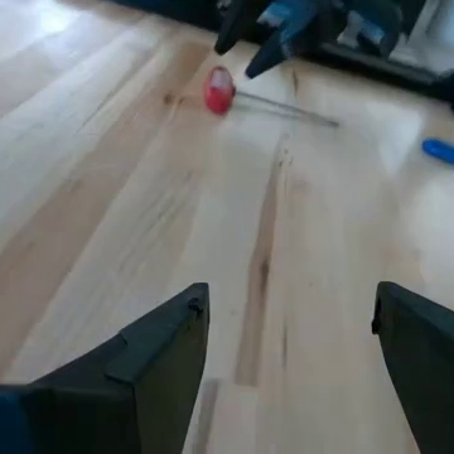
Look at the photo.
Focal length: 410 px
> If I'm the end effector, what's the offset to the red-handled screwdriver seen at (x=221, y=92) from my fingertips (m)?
left 0.043 metres, up 0.047 metres and forward 0.254 metres
